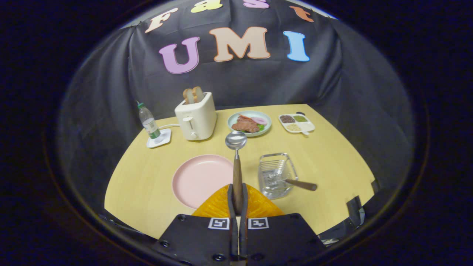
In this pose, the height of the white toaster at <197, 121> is 17.1 centimetres.
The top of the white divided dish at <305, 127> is 1.9 centimetres above the table.
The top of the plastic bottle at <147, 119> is 22.6 centimetres above the table.
